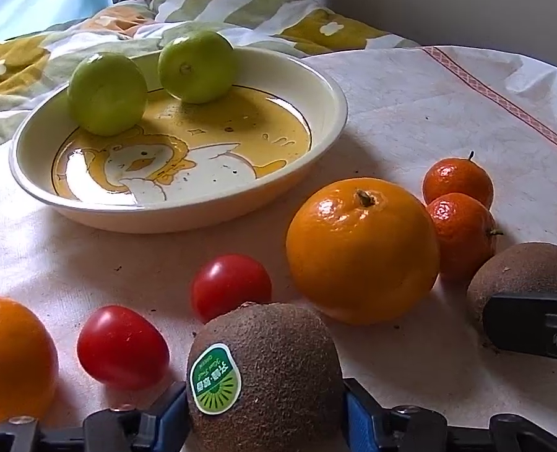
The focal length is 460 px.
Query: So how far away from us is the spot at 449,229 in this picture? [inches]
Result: Around 7 inches.
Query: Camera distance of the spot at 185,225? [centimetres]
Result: The spot at 185,225 sits about 21 centimetres away.
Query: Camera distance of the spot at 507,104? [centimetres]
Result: The depth is 35 centimetres.
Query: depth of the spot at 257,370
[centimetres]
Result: I'd say 12 centimetres.
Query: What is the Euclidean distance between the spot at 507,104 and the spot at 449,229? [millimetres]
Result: 229 millimetres or so.
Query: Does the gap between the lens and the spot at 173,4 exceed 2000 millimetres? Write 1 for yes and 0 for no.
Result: 0
